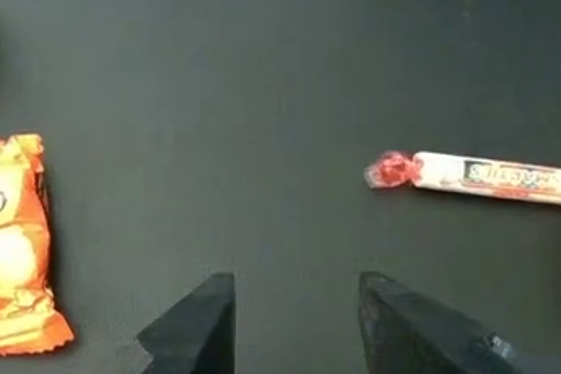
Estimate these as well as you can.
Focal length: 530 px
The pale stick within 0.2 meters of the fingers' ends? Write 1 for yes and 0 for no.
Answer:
1
